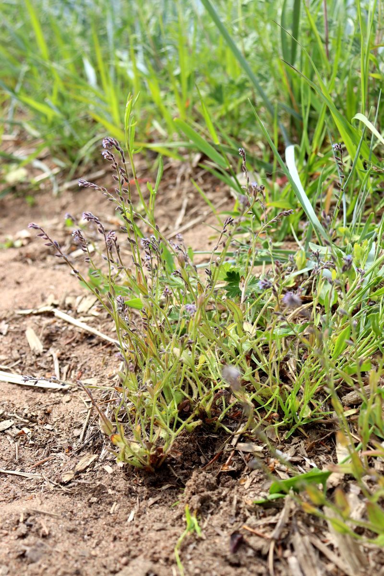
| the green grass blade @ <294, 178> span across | 7 millimeters |
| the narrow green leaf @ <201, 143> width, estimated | 8 millimeters |
